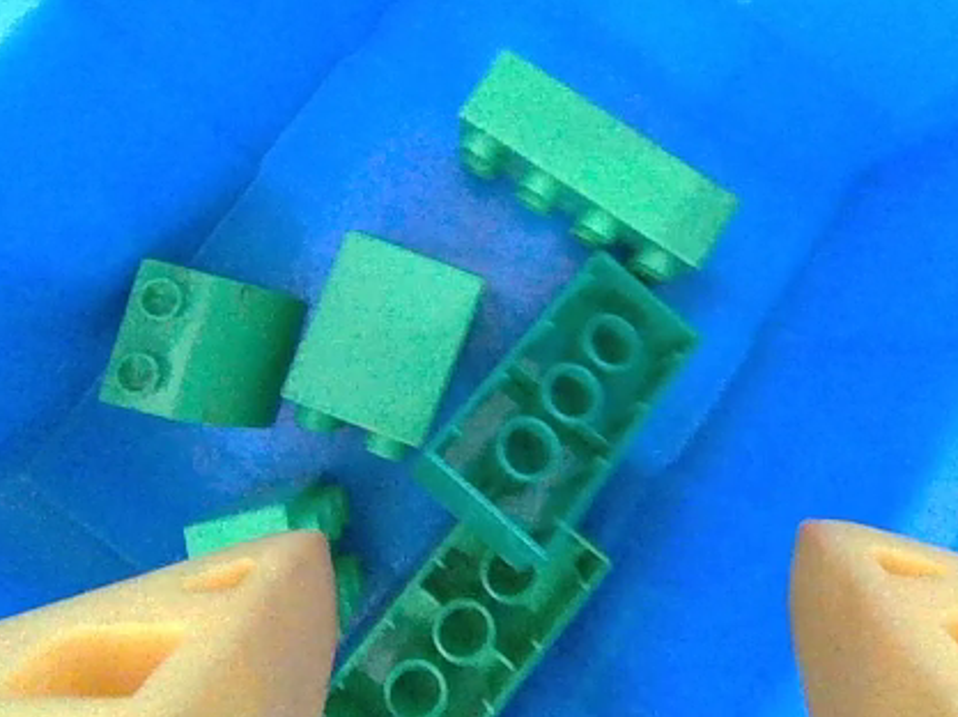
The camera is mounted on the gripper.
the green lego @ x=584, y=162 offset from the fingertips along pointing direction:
12 cm.
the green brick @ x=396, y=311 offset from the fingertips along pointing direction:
10 cm.
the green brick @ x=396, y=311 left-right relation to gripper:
Left.
